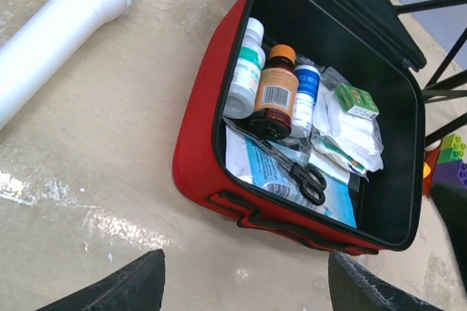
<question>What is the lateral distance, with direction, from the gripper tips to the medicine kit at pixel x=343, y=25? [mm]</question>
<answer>94 millimetres to the right.</answer>
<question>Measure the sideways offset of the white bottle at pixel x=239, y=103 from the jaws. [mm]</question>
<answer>14 millimetres to the left.</answer>
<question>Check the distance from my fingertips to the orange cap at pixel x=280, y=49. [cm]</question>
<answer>Around 29.8 centimetres.</answer>
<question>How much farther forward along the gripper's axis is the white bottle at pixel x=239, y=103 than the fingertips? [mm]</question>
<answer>Around 212 millimetres.</answer>
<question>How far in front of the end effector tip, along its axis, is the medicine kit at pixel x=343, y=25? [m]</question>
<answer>Around 0.310 metres.</answer>
